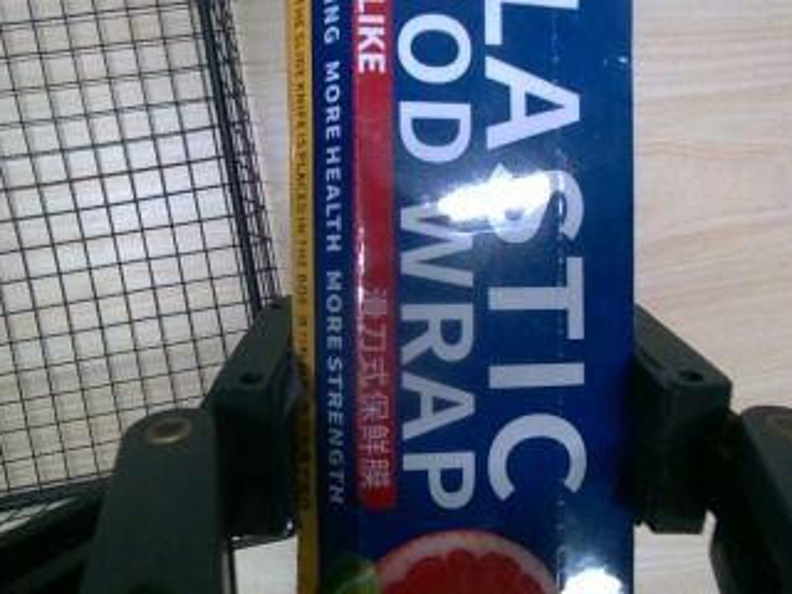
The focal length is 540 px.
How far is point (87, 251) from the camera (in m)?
0.233
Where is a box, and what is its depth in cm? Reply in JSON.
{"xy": [464, 100], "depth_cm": 7.5}
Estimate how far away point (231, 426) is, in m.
0.070
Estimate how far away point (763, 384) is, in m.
0.274
